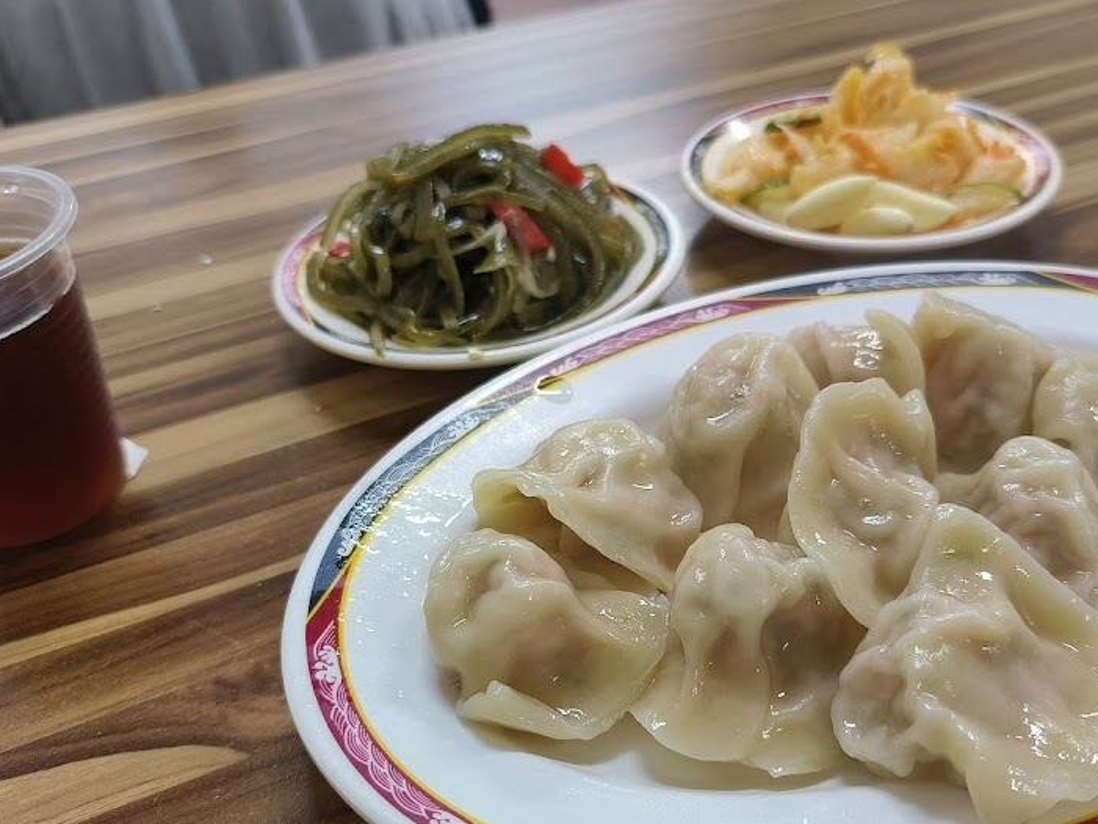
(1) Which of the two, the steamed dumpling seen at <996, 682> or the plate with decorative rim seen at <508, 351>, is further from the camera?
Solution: the plate with decorative rim
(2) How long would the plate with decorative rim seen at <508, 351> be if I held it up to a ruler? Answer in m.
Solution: 0.119 meters
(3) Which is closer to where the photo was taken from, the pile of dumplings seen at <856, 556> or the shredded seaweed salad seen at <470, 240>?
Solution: the pile of dumplings
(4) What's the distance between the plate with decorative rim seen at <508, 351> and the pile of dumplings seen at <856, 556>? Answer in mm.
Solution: 126 millimeters
